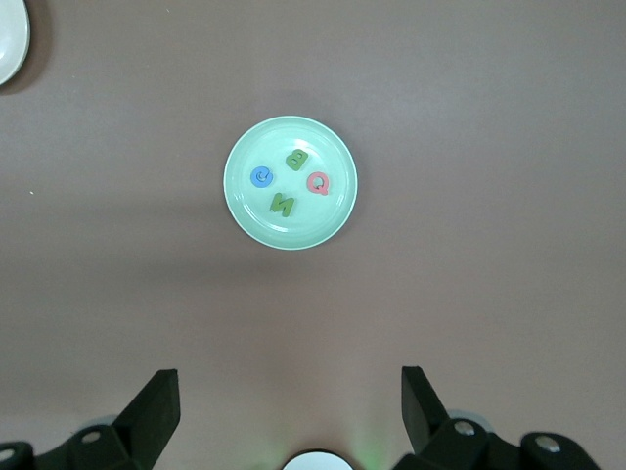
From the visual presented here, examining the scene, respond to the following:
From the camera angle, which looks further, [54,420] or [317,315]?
[54,420]

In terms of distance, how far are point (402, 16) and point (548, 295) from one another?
0.494 metres

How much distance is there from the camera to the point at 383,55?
0.541m

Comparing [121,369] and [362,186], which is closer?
[362,186]

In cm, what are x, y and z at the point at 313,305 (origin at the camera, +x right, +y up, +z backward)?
(-0.3, -11.4, -63.2)

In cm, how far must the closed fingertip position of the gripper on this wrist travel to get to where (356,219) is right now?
44.9

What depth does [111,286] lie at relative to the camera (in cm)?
63.0

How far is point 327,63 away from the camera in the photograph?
54.5 cm

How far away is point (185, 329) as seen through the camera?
64.6 cm

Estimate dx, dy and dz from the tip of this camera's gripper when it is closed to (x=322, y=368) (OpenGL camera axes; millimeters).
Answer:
(23, -171, -496)

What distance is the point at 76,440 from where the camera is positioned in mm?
102

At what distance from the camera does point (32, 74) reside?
21.84 inches

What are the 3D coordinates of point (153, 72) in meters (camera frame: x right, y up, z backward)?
(-0.238, 0.240, -0.552)

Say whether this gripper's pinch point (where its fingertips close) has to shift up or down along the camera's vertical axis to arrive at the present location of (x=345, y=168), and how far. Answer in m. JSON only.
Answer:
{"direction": "up", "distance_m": 0.161}

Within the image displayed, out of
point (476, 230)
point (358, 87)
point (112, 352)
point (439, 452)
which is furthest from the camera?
point (112, 352)

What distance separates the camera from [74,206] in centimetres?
59.9

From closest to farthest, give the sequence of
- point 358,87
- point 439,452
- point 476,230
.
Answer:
point 439,452
point 358,87
point 476,230

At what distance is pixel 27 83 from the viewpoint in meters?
0.558

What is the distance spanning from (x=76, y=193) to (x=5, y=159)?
118mm

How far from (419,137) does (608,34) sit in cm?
29.3

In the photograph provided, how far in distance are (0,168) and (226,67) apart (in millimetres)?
392

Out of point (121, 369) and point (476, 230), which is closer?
point (476, 230)

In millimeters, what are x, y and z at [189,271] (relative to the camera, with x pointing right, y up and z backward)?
(-207, -58, -622)

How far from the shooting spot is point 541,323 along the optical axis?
0.634 metres

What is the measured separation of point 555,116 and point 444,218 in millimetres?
218

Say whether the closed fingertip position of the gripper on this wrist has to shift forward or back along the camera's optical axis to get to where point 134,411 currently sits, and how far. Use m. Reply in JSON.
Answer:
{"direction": "back", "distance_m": 0.047}

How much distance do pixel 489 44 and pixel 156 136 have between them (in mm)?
506
